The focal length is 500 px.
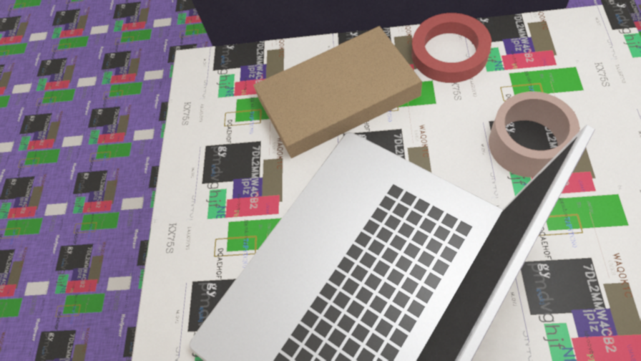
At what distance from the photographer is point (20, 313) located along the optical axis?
144.6 centimetres

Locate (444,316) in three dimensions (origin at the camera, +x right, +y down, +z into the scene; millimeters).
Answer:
(130, 143, 521)

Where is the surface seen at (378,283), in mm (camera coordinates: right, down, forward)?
(67, 120, 579)

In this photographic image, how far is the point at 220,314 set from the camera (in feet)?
1.921

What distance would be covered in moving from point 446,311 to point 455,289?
4.6 cm

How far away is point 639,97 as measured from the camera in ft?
2.173

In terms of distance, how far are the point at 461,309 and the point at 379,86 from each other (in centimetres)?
34.1

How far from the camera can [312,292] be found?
0.584 metres

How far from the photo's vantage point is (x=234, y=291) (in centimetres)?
59.7

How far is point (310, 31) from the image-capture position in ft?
3.333

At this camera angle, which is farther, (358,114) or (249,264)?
(358,114)

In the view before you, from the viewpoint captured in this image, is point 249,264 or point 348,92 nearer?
point 249,264

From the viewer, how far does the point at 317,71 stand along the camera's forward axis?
70.6 centimetres

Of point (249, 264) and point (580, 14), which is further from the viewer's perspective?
point (580, 14)

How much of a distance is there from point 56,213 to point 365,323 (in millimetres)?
1365

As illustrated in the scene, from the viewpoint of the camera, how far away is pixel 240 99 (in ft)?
2.440

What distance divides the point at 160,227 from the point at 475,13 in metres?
0.726
